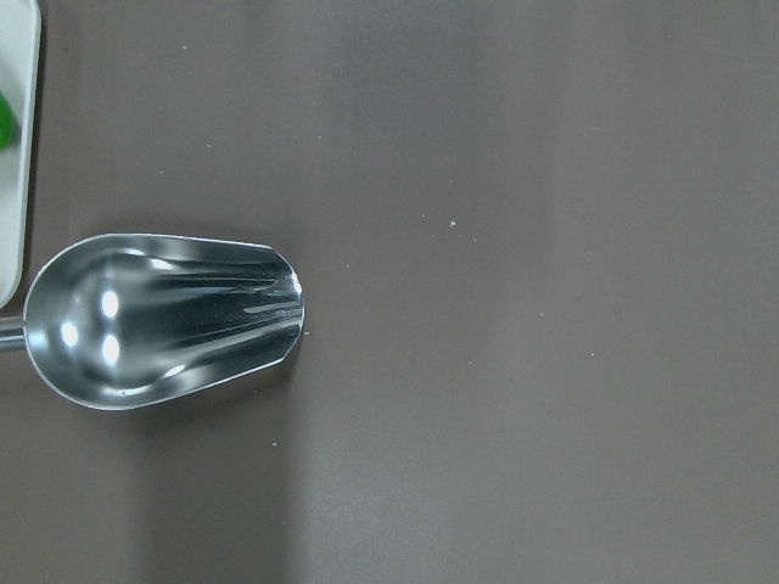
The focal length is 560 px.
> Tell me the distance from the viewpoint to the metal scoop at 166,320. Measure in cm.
33.0
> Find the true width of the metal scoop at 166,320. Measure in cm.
9.7
